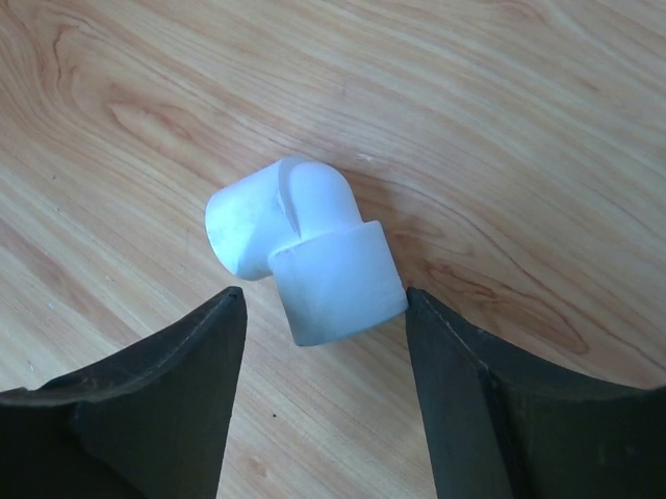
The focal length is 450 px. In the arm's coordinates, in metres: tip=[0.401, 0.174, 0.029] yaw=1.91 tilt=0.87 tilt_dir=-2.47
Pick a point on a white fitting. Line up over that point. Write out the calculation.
White fitting: pixel (287, 231)
Spot straight below the gripper: (312, 300)
Offset right in the picture ≈ 0.001 m
Offset up in the picture ≈ 0.024 m
Picture right, in the arm's axes = (cos(yaw), sin(yaw)) = (cos(1.91), sin(1.91)) = (-0.333, 0.943)
Picture up, in the arm's axes = (-sin(yaw), cos(yaw)) = (-0.943, -0.333)
Move = offset right × picture right + offset up × picture up = 0.001 × (-0.333, 0.943) + 0.024 × (-0.943, -0.333) = (-0.023, -0.007) m
New position = tip + move = (0.401, 0.174) + (-0.023, -0.007) = (0.378, 0.167) m
Distance to move = √((-0.023)² + (-0.007)²) = 0.024 m
Lined up to begin with (within 0.02 m)? 0.024 ≥ 0.02, so no
